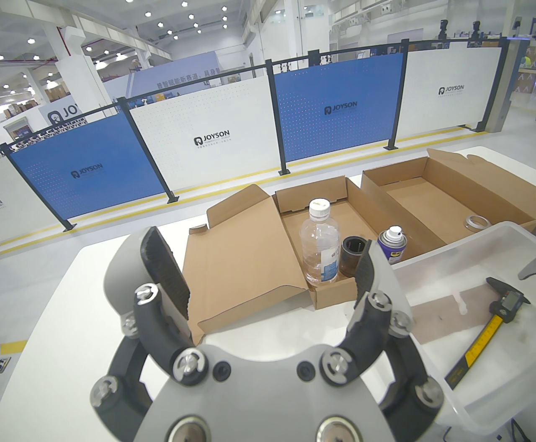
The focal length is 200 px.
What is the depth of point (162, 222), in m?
2.135
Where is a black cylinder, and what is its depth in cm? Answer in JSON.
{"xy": [351, 260], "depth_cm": 36.5}
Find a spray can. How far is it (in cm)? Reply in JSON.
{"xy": [391, 246], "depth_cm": 32.5}
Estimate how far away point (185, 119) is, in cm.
205.7
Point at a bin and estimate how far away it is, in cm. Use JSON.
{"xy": [460, 243], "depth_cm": 30.3}
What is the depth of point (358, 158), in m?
2.431
